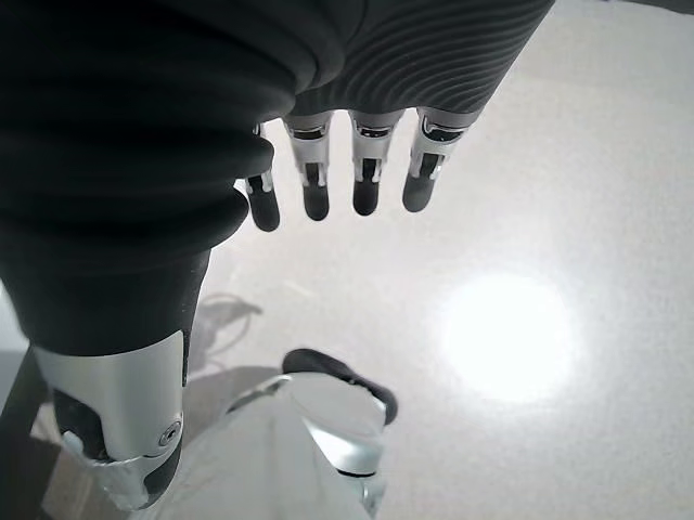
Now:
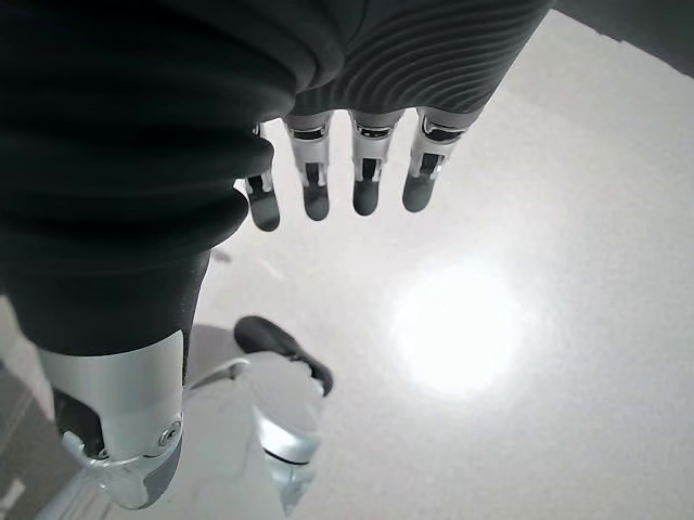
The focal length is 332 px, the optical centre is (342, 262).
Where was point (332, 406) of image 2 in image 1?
[401, 431]
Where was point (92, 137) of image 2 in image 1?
on the gripper
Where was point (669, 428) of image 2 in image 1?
out of view
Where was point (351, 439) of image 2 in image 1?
[431, 465]
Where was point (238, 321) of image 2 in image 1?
[284, 356]
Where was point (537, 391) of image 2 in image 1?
[629, 372]
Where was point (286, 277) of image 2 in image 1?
[326, 302]
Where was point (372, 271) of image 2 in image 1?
[412, 277]
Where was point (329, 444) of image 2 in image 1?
[407, 475]
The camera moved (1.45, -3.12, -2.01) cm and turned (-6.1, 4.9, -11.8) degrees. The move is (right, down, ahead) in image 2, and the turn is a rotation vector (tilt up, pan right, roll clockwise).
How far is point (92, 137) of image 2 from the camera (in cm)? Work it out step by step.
In image 1: it moves with the camera, so can't triangulate
Estimated depth ≈ 4.5 cm
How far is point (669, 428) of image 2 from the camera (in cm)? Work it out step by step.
In image 1: out of view, so can't triangulate
Estimated depth ≈ 53.0 cm
